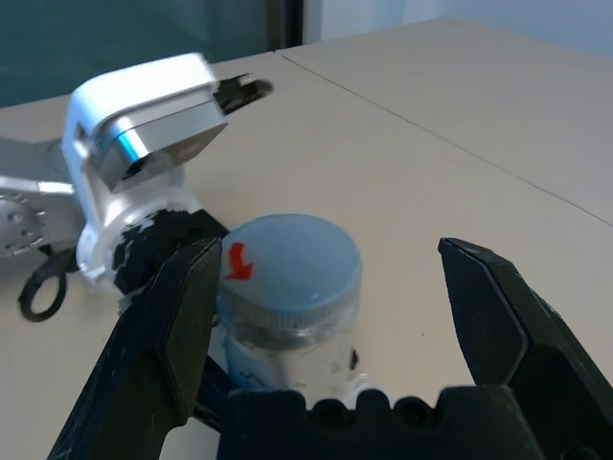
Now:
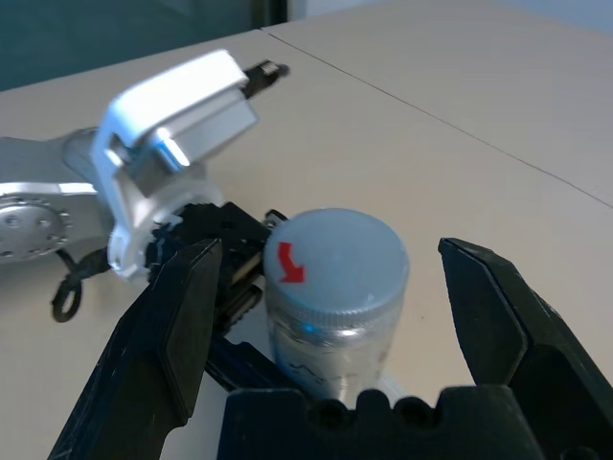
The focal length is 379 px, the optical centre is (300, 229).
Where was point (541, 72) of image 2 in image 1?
[550, 100]
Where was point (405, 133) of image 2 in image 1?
[409, 155]
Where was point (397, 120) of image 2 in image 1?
[402, 142]
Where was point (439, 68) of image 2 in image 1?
[447, 93]
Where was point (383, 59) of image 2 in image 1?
[392, 83]
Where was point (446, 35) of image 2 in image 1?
[456, 62]
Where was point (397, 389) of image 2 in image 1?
hidden
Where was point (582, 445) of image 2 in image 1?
on the gripper
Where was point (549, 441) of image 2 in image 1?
on the gripper
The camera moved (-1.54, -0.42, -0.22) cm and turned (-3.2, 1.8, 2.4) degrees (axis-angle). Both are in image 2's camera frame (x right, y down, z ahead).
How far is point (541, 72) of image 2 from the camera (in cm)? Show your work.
Same point in image 1: (550, 100)
Lens distortion: small
Corrected for the turn = (550, 100) rotated by (3.2, -1.8, -2.4) degrees = (532, 69)
Shift in x = 532 − 541 = -9 px, too small to triangulate
Estimated depth ≈ 64.9 cm
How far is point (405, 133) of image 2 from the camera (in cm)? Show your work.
Same point in image 1: (409, 155)
Lens distortion: small
Corrected for the turn = (409, 155) rotated by (3.2, -1.8, -2.4) degrees = (394, 129)
Shift in x = 394 − 405 = -11 px
Pixels from centre = 394 − 300 = 94 px
Depth = (focal length × move right − pixels from centre × move ahead) / shift = (379 × (-1.54) − 94 × (-0.22)) / (-11) = (-583.66 − (-20.68)) / (-11) = -562.98 / (-11) = 51.2 cm
